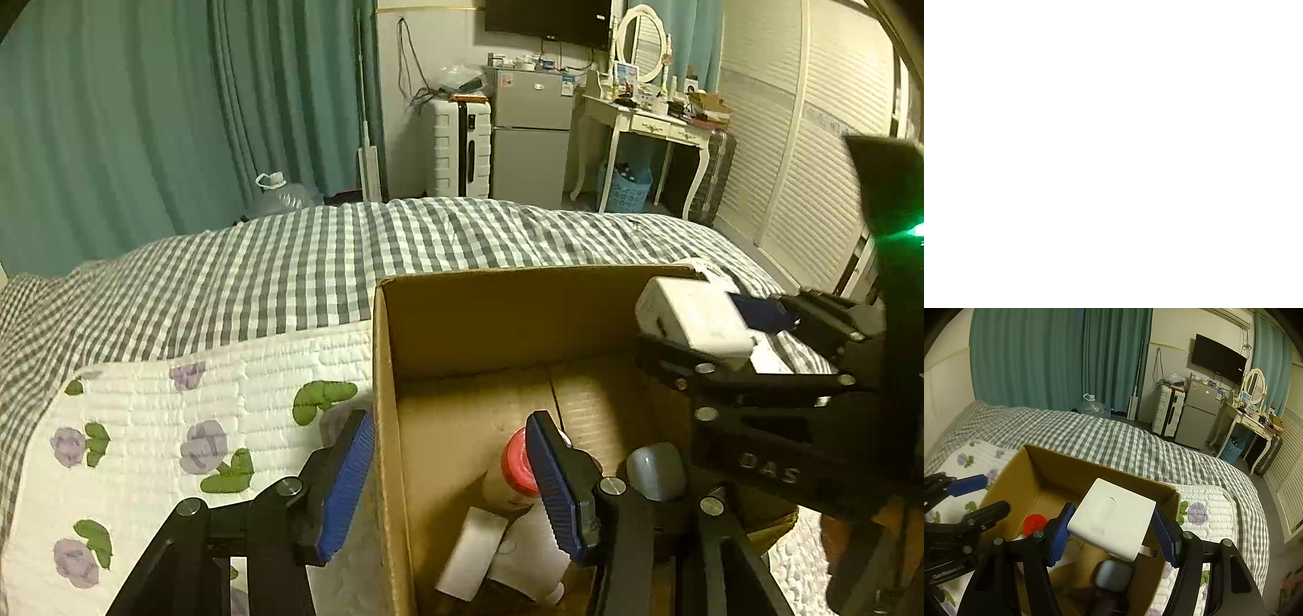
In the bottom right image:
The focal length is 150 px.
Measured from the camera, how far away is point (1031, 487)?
0.225 metres

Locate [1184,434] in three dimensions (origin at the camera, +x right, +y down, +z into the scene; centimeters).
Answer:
(84.0, -39.0, 157.4)

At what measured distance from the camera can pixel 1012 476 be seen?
6.86 inches

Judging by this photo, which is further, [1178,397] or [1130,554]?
[1178,397]

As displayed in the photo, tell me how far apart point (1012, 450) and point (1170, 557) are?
38.8 cm

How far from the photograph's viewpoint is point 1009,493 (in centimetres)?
17.5

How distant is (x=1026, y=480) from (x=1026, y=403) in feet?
4.355

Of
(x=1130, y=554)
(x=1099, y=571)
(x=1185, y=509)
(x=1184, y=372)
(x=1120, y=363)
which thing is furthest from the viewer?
(x=1120, y=363)

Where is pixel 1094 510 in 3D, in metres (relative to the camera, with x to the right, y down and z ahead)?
(-0.014, 0.030, 0.098)

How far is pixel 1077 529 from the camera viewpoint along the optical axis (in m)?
0.089

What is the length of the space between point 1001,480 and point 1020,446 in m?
0.198

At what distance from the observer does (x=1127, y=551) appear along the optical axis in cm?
8.2

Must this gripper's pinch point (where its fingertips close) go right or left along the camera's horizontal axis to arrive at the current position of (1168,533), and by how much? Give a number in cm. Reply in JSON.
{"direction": "right", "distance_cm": 3.2}

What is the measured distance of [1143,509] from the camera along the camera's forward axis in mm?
102

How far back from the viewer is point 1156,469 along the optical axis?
0.314 metres

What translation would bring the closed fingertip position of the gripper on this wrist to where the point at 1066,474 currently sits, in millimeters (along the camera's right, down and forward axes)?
(-69, -26, 76)

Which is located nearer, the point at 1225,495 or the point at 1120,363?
the point at 1225,495

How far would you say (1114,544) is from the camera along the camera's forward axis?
84 mm

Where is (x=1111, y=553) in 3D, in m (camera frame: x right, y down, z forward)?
(-0.001, 0.056, 0.084)

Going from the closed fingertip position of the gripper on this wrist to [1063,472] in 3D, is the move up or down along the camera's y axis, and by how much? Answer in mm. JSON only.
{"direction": "up", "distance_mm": 28}

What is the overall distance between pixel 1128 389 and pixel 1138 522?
2.118 metres

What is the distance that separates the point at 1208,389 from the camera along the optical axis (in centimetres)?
114.3

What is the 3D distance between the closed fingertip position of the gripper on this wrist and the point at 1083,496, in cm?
13.1

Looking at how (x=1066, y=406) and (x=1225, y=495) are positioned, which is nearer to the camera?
(x=1225, y=495)

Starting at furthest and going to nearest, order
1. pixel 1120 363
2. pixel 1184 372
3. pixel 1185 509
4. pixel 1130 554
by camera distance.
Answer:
pixel 1120 363 → pixel 1184 372 → pixel 1185 509 → pixel 1130 554

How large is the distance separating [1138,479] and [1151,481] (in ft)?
0.050

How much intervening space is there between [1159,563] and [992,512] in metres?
0.164
